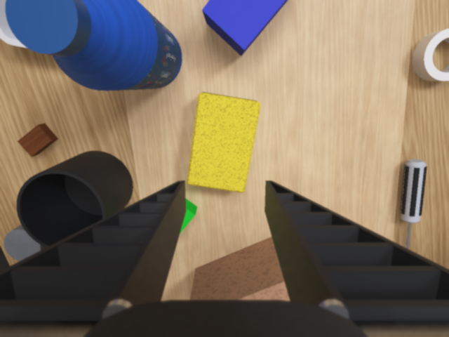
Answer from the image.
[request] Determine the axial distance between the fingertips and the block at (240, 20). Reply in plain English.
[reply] In the gripper's forward direction, the gap from the tips to the block at (240, 20) measures 12 centimetres.
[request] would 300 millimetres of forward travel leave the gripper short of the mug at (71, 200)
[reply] No.
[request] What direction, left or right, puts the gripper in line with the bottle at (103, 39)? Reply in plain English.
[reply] To center on the bottle at (103, 39), the arm must translate left.
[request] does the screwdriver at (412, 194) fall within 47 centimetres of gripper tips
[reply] Yes.
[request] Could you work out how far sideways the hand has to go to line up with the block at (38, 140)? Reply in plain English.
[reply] For the fingers to line up with the block at (38, 140), the hand should shift 20 centimetres to the left.
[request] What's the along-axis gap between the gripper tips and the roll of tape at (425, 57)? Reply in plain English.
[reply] The fingertips would draw level with the roll of tape at (425, 57) after a forward move of 16 centimetres.
